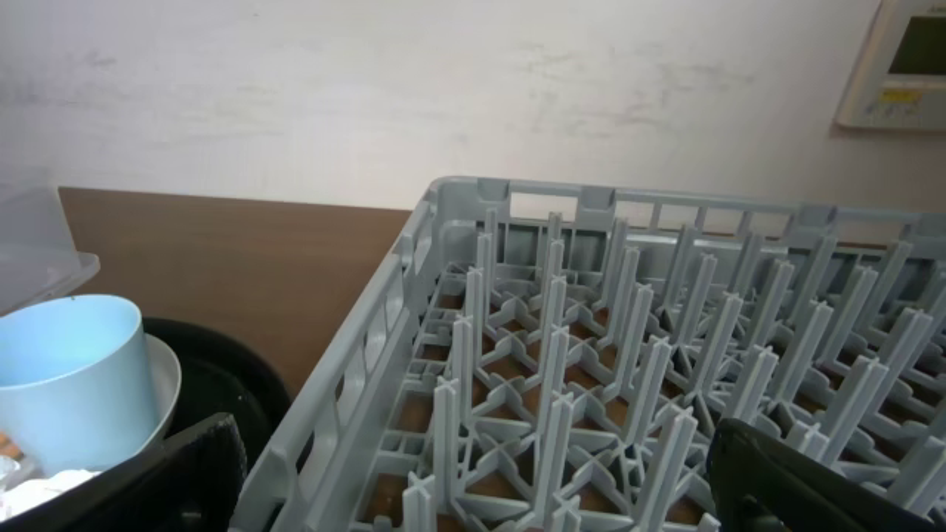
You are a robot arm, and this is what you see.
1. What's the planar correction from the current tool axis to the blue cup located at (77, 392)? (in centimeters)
17.4 cm left and 6.7 cm down
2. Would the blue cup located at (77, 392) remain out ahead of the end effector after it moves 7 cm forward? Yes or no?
yes
